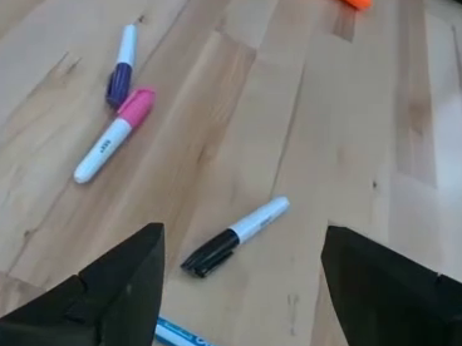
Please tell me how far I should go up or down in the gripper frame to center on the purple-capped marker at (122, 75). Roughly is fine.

up 2cm

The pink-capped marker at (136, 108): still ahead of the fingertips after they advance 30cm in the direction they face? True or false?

false

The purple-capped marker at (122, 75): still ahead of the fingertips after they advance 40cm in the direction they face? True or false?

false

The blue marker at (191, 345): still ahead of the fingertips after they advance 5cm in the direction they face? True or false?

true

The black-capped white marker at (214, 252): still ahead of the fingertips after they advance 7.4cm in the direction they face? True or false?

true

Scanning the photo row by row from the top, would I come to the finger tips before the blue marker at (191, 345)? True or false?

true

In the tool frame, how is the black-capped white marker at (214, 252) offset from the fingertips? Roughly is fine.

left 1cm, down 7cm, forward 10cm

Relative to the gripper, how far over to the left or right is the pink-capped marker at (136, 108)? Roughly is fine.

left 6cm

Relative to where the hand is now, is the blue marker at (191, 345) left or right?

left

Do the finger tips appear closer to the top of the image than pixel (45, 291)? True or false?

true

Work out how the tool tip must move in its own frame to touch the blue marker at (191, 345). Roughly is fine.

left 2cm, down 9cm, forward 6cm

